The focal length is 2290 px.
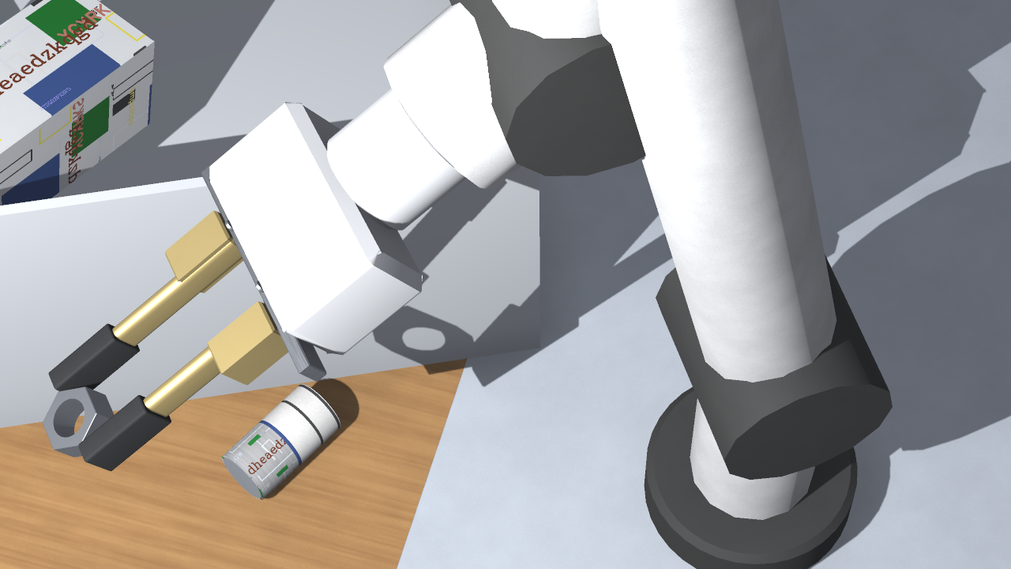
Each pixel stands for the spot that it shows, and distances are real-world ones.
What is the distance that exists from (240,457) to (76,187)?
0.227 meters

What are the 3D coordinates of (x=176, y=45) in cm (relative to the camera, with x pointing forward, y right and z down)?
(143.3, -20.6, -14.9)

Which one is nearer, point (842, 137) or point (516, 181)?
point (516, 181)

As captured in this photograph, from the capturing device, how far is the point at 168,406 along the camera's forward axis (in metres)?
0.948

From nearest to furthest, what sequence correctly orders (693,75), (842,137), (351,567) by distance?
(693,75), (351,567), (842,137)

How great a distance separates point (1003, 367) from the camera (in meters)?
1.315

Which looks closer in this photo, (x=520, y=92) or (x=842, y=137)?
(x=520, y=92)

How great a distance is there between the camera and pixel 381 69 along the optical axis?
1.422 meters

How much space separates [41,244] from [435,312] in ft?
0.763

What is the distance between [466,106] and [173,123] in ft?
1.816

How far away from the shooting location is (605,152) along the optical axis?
2.977 feet

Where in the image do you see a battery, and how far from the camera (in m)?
[281, 441], 1.263 m

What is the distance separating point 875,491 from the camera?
4.192 feet

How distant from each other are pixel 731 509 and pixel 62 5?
0.462 meters

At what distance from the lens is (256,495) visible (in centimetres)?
127.2

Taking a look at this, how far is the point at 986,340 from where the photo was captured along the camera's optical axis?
132.4 cm

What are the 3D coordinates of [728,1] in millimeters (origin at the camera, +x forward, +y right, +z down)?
(803, 78, -99)

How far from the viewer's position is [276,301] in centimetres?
91.0
